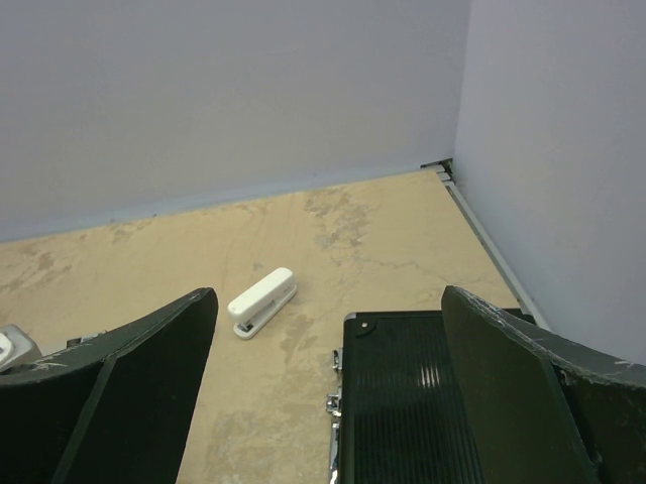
Which is nearer in depth, the point at x=623, y=282 or the point at x=68, y=17? Reply in plain English. It looks like the point at x=623, y=282 is nearer.
Which is nearer in depth, the point at x=54, y=370 or the point at x=433, y=252? Reply in plain English. It looks like the point at x=54, y=370 is nearer.
Which is nearer in depth, the point at x=247, y=454 or the point at x=91, y=18? Reply in plain English. It looks like the point at x=247, y=454 is nearer.
Is the point at x=147, y=206 more than 200 cm from where the picture was taken? Answer yes or no. No
How far is the point at x=54, y=370 located from the point at x=433, y=252? Reply in plain English. Estimated: 55.7 cm.
Based on this photo, what's the distance between the point at x=147, y=206 and the point at x=623, y=282? Reply in plain English. Roughly 74.1 cm in a straight line.
Between the point at x=91, y=18 and the point at x=247, y=454, how far is it? Reply in plain English. Roughly 60.0 cm in a straight line.
